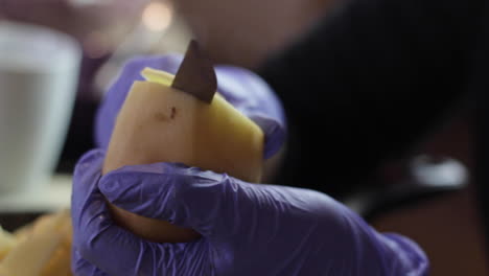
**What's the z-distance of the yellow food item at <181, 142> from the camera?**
about 39.0 centimeters

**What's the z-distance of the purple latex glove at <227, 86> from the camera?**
about 48.4 centimeters

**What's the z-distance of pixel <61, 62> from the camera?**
about 58.3 centimeters

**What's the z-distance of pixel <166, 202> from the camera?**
about 38.1 centimeters

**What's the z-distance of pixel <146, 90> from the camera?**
about 39.3 centimeters

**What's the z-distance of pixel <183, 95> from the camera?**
about 39.2 centimeters

